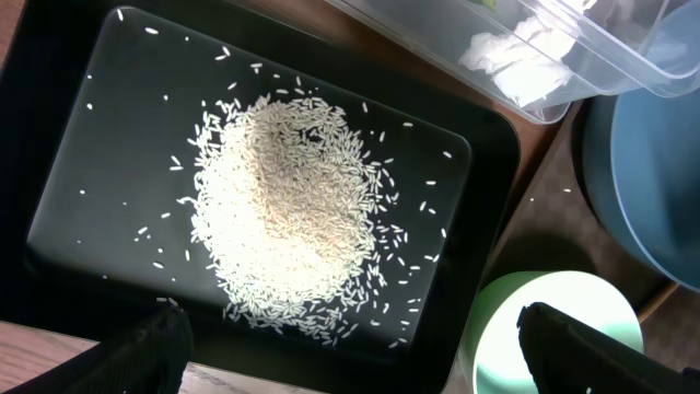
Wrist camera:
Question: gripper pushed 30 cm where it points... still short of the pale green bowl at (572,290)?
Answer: no

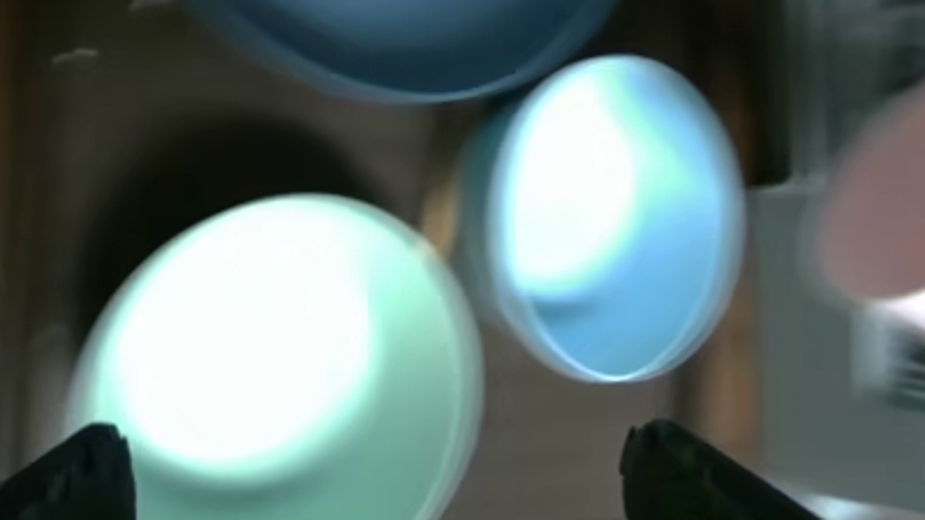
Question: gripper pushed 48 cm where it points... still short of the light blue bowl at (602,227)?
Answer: no

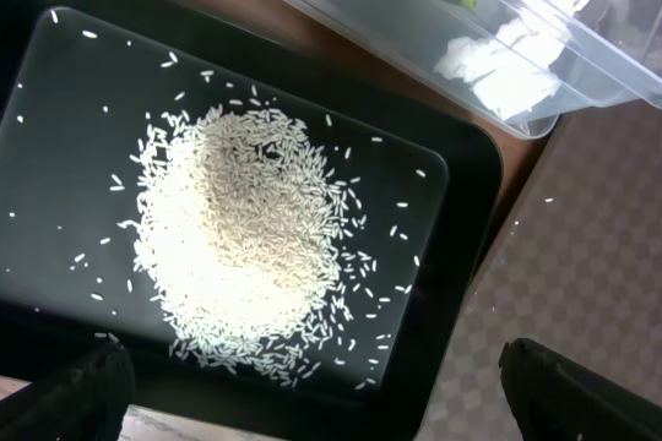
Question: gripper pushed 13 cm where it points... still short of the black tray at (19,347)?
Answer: no

